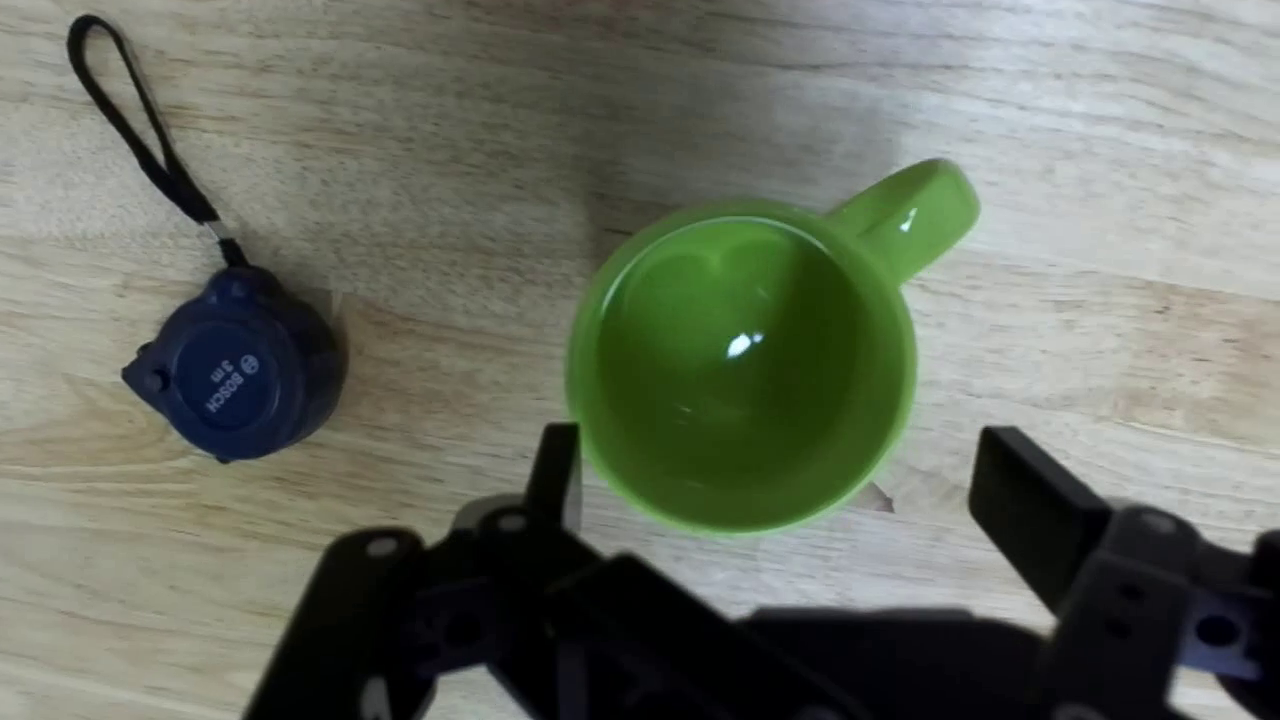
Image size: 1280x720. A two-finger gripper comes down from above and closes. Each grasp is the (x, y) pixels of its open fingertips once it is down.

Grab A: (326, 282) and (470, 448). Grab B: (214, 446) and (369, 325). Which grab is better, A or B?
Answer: B

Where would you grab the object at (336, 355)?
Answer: [[191, 278], [357, 434]]

